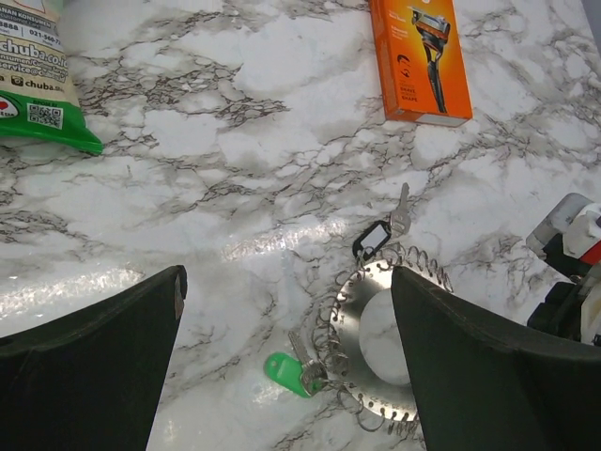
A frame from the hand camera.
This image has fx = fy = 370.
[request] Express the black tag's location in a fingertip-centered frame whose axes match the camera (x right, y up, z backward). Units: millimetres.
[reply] (77, 14, -200)
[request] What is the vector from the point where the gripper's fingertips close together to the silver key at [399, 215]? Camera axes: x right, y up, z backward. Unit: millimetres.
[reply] (102, 33, -217)
